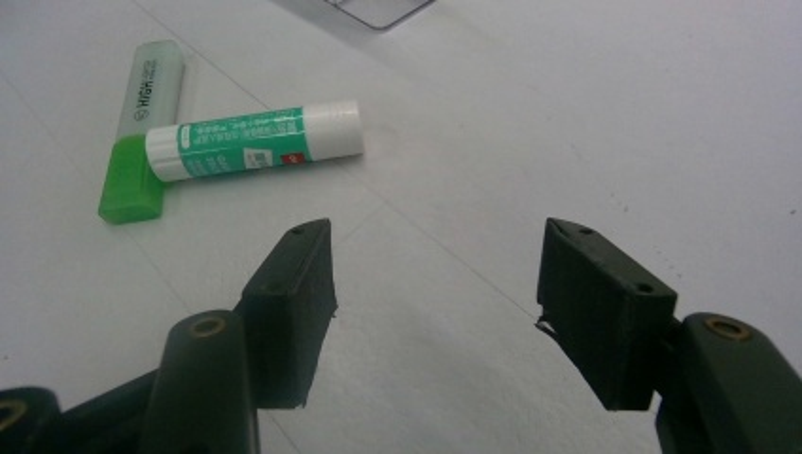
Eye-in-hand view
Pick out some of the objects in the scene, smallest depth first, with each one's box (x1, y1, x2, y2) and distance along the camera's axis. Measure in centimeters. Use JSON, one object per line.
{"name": "green highlighter", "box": [98, 40, 183, 225], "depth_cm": 18.0}
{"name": "green white glue stick", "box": [146, 102, 363, 182], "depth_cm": 18.4}

